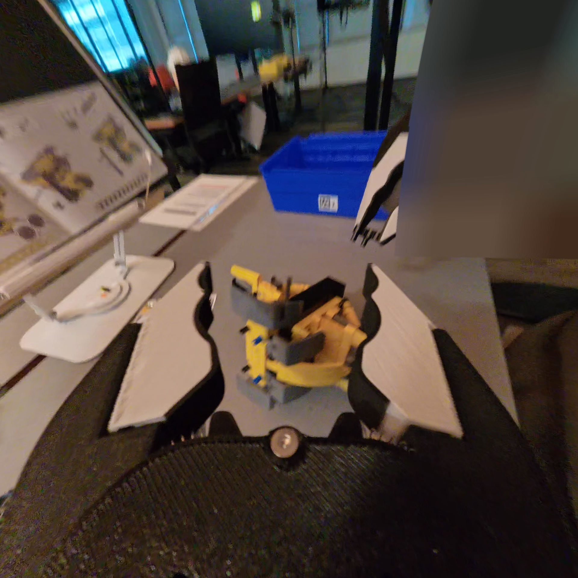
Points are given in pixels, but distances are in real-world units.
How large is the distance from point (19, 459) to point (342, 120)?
14.691ft

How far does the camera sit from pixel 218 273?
1.453 feet

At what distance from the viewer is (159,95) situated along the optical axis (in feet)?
6.800

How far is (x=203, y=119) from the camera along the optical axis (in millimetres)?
1895

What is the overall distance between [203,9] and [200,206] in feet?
21.292

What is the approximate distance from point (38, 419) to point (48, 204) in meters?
0.257

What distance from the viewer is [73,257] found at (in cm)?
29.7

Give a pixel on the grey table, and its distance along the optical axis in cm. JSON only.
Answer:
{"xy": [297, 247], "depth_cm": 46.5}

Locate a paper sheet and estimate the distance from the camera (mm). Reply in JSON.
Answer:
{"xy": [200, 197], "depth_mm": 687}

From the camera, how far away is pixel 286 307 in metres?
0.172

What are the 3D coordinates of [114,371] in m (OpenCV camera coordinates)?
(-0.051, 0.024, 0.072)

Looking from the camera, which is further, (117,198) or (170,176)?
(170,176)

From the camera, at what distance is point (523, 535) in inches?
1.70

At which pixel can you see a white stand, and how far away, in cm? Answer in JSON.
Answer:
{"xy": [94, 306], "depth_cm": 40.5}

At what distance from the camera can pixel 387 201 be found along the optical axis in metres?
0.238

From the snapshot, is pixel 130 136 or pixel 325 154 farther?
pixel 325 154

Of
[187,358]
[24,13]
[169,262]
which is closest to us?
[187,358]

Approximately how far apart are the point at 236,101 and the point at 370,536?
11.722 ft

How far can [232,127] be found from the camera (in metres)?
2.802

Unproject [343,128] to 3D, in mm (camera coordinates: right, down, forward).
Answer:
(760, -2216, 3353)

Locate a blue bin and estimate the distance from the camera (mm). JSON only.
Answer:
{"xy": [319, 175], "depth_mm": 456}
